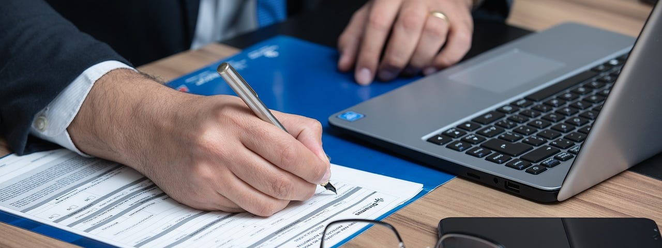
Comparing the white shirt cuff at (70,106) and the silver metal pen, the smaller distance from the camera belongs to the silver metal pen.
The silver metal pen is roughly 1.0 centimeters across.
